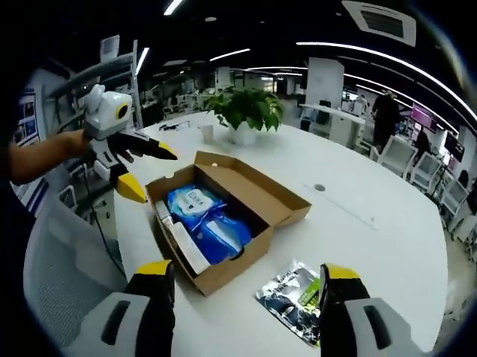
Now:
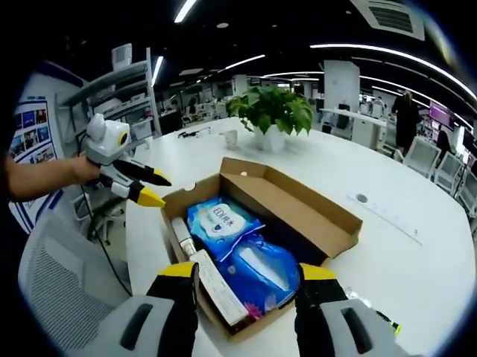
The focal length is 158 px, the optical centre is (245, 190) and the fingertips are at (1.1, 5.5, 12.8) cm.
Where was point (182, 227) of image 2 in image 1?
[163, 208]
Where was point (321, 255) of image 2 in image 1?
[265, 225]
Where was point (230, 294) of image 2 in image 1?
[198, 253]
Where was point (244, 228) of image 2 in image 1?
[211, 206]
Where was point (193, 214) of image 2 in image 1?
[172, 197]
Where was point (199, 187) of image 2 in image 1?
[177, 175]
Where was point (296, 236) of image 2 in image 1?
[247, 211]
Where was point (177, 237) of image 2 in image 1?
[159, 216]
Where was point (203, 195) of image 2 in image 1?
[180, 182]
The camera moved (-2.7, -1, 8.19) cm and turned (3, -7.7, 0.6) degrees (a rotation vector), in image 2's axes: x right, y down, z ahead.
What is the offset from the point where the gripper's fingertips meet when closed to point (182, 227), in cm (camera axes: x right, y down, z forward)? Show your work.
Match in image 1: (163, 208)
Lens distortion: too large to triangulate
Estimated depth ≈ 30.6 cm
Right of the camera ≈ -13.3 cm
Down from the camera ≈ 7.8 cm
From the fingertips = (right, down, depth) - fingertips = (-13.3, 7.8, 30.6) - (1.1, 5.5, 12.8) = (-14.4, 2.3, 17.8) cm
Between the fingers? no
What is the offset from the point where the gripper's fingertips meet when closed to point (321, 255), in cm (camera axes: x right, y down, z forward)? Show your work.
Match in image 1: (265, 225)
Lens distortion: too large to triangulate
Estimated depth ≈ 17.2 cm
Right of the camera ≈ 9.6 cm
Down from the camera ≈ 8.2 cm
From the fingertips = (right, down, depth) - fingertips = (9.6, 8.2, 17.2) - (1.1, 5.5, 12.8) = (8.5, 2.7, 4.4) cm
Between the fingers? no
